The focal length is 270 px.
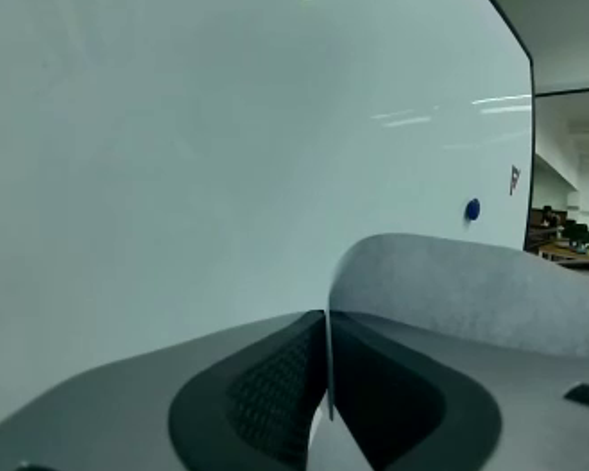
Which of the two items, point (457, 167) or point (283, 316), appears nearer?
point (283, 316)

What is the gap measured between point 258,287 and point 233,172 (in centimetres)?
7.7

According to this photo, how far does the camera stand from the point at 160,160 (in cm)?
13.6

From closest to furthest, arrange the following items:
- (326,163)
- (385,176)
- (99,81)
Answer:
(99,81) → (326,163) → (385,176)

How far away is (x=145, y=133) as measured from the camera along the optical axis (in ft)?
0.42

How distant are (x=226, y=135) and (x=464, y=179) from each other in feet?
0.96

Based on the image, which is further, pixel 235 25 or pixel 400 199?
pixel 400 199

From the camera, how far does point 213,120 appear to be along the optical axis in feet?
0.47

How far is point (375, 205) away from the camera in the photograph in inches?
8.71

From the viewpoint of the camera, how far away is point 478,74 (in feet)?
0.93

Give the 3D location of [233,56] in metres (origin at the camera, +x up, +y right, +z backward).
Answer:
(0.105, -0.039, -0.138)

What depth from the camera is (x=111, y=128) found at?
120 millimetres

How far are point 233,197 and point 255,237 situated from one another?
2.9cm

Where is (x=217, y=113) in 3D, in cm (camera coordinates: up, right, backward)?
(6.9, -4.6, -14.4)

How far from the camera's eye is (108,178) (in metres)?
0.13

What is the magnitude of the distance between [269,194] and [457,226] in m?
0.26

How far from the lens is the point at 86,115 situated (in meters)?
0.11
